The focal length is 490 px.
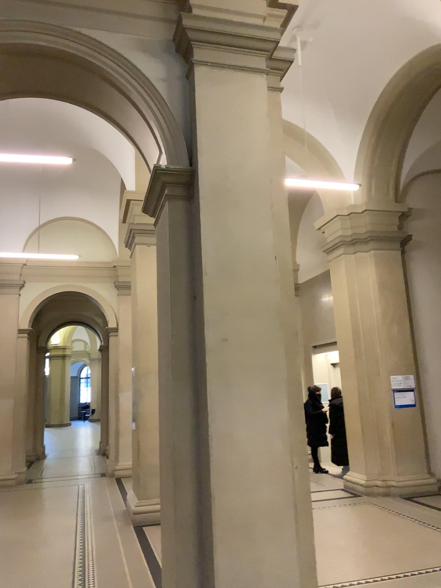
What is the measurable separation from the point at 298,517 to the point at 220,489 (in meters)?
0.58

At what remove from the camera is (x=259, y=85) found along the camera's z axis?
3.58 meters

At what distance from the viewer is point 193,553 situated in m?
2.95

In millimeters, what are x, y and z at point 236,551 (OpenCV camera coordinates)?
(98, 1514, 2805)

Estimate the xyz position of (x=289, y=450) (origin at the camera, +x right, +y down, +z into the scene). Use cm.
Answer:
(44, 102, 307)

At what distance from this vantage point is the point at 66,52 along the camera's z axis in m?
3.39

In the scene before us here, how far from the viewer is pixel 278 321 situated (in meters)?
3.17

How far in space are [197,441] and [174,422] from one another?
192mm

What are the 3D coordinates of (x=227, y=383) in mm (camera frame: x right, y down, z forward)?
(48, 592, 3014)

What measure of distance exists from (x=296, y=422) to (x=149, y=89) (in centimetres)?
251

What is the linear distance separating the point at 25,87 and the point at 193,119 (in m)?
1.39

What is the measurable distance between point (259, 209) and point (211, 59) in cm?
112

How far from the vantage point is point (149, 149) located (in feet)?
13.3

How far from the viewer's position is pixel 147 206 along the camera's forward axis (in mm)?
3480

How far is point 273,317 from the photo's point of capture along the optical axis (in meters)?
3.17

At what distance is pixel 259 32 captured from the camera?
350 centimetres

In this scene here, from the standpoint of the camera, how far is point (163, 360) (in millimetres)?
3199

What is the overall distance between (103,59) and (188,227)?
135 centimetres
